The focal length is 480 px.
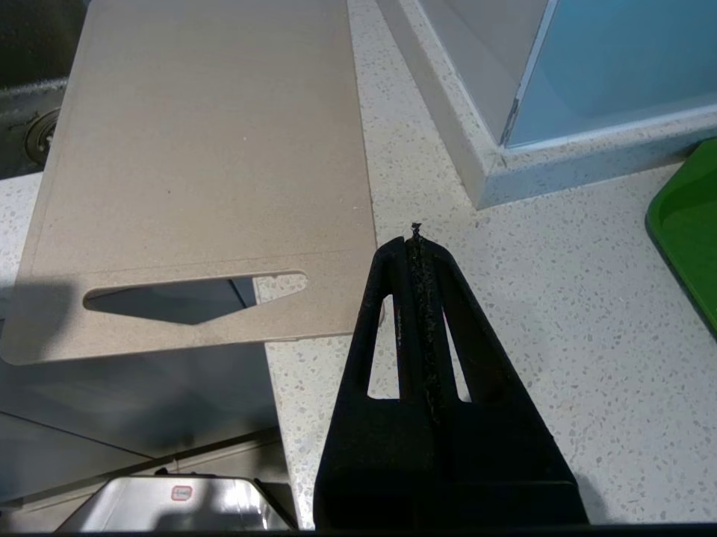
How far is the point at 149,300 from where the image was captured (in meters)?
0.335

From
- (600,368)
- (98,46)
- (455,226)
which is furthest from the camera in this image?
(98,46)

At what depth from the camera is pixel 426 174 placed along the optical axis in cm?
36.6

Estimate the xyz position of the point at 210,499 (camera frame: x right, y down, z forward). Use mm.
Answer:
(-255, 398, 830)

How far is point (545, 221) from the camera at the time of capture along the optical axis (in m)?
0.343

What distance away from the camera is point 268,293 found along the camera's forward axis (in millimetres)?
326

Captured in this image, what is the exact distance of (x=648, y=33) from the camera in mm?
263

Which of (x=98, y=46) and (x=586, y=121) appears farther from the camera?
(x=98, y=46)

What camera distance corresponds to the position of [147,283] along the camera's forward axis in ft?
1.078

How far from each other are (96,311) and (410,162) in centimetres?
24.5

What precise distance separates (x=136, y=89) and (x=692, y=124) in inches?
16.98

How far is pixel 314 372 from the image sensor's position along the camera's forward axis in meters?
0.300

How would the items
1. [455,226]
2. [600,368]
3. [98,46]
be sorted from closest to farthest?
[600,368]
[455,226]
[98,46]

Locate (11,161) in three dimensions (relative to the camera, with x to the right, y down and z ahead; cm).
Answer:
(-47.1, -14.6, 66.0)

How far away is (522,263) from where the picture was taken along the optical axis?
32.8cm

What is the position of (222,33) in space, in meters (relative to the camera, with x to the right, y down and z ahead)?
(-0.124, -0.213, 0.440)

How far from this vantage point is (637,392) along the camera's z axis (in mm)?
283

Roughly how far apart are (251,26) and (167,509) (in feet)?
2.548

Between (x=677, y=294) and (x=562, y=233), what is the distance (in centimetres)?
8.3

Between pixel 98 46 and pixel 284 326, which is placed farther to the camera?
pixel 98 46

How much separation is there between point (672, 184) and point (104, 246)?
402mm

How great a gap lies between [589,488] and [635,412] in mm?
54

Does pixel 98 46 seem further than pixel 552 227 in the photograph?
Yes
